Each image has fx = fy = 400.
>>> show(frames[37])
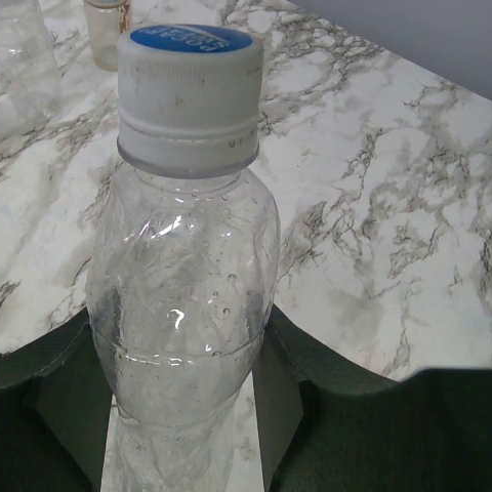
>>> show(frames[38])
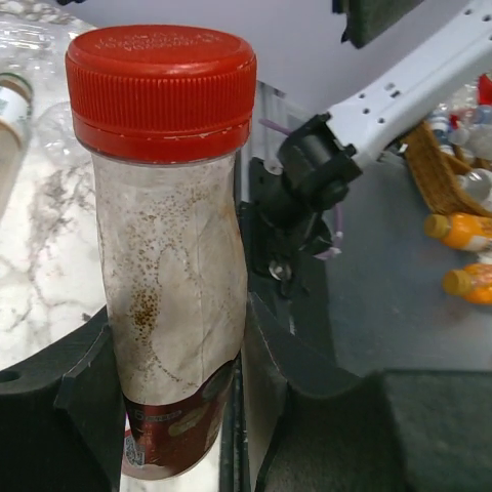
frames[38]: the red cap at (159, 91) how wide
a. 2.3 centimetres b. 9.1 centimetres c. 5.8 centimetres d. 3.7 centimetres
d. 3.7 centimetres
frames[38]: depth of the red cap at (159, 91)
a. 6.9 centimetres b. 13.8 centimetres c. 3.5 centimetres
a. 6.9 centimetres
